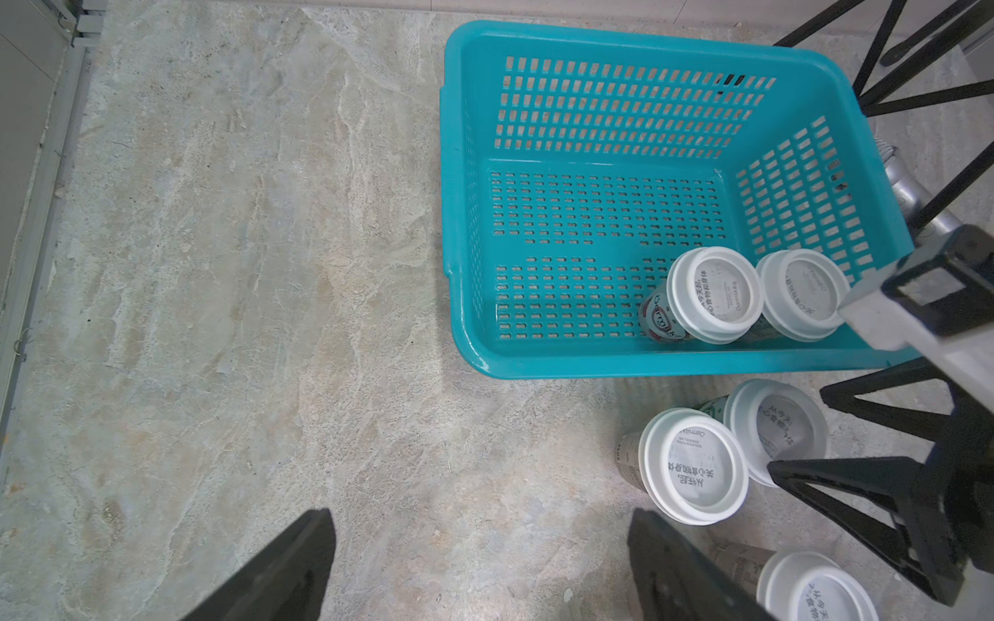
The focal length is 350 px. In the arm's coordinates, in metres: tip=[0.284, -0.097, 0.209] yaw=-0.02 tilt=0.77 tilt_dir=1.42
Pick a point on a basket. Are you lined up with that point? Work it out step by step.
Basket: at (538, 40)
Spot straight below the gripper: (453, 465)
Gap right in the picture ≈ 0.054 m
Gap up in the picture ≈ 0.294 m
Picture right, in the arm's axes = (cos(yaw), sin(yaw)) = (cos(-0.02), sin(-0.02)) = (1.000, -0.020)
Picture up, in the arm's axes = (-sin(yaw), cos(yaw)) = (0.020, 1.000)
Move = gap right * picture right + gap up * picture up = 0.054 * (1.000, -0.020) + 0.294 * (0.020, 1.000) = (0.060, 0.293) m
New position = tip + move = (0.284, -0.097) + (0.060, 0.293) = (0.344, 0.196) m
Length of the move = sqrt(0.060^2 + 0.293^2) = 0.299 m
Lined up (within 0.02 m)? 0.299 >= 0.02, so no
